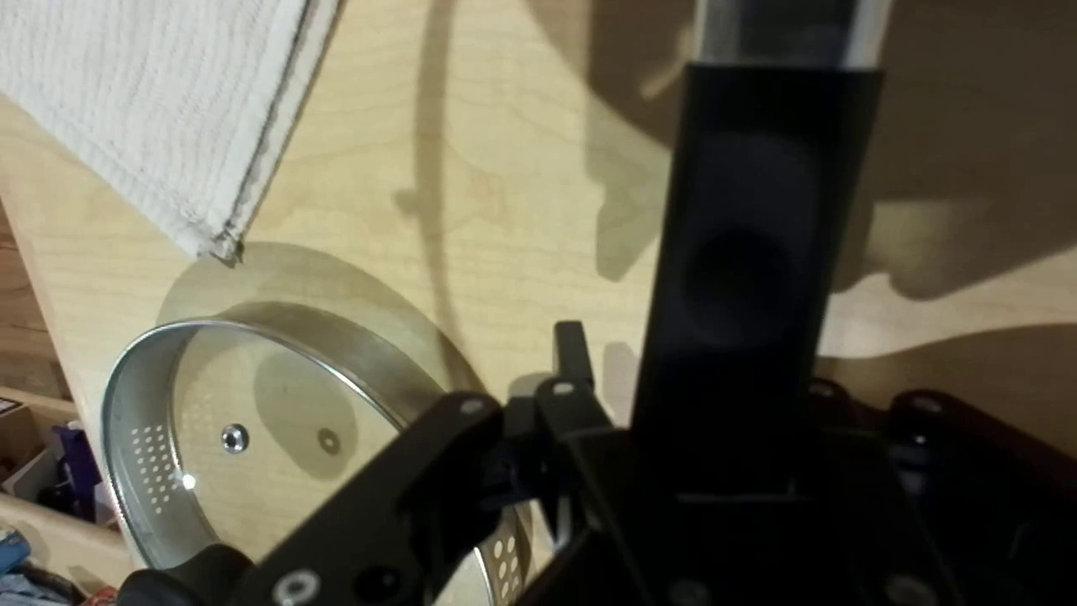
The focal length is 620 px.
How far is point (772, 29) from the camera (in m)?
0.088
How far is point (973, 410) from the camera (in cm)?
11.9
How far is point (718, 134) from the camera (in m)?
0.095
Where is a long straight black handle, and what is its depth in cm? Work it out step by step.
Position in the image: (776, 123)
Endpoints: (658, 262), (827, 289)
Span in the image = √((827 - 658)² + (289 - 262)²) = 171 px
True span ≈ 2.7 cm
Depth = focal length × true span / span in the image = 620 × 2.7 / 171 = 9.8 cm
